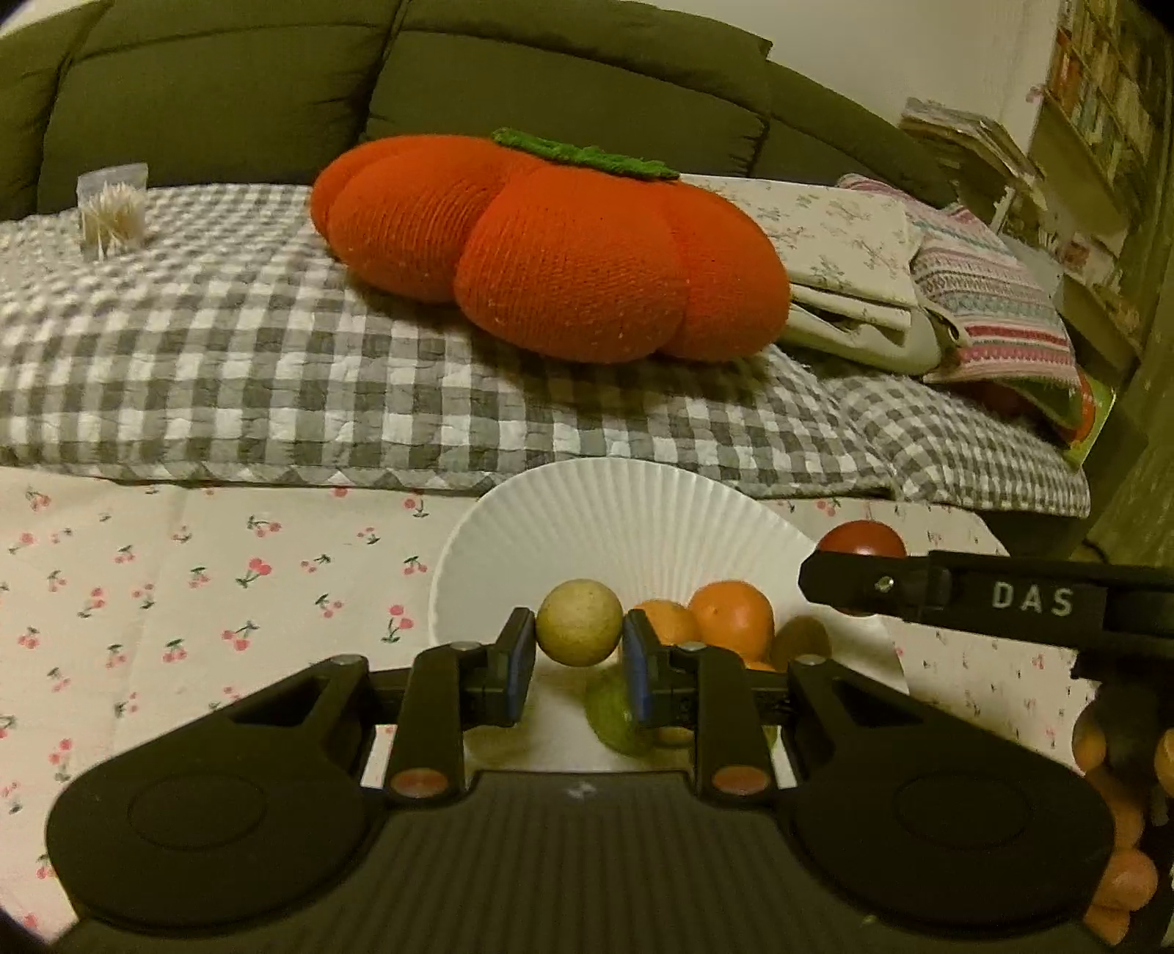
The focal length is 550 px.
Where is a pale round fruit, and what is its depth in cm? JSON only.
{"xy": [580, 614], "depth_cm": 14.6}
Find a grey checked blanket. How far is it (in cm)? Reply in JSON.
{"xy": [221, 352], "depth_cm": 24.7}
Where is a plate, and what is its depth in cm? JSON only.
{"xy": [654, 531], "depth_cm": 27.4}
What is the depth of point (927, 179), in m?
0.821
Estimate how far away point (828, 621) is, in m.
0.246
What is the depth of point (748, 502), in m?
0.292
